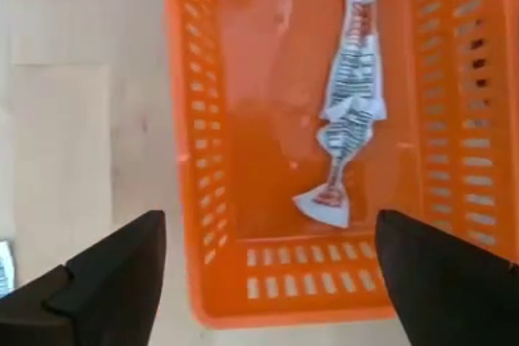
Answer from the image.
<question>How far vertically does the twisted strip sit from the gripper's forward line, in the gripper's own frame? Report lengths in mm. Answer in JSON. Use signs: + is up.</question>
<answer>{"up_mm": 11}</answer>
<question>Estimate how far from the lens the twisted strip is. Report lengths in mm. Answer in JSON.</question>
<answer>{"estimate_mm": 181}</answer>
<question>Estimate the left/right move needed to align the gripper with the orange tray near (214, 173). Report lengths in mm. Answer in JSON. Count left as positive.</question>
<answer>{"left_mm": 16}</answer>
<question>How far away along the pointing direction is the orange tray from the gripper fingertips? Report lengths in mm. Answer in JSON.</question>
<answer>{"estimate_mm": 62}</answer>
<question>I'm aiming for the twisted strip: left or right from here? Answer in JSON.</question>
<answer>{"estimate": "right"}</answer>
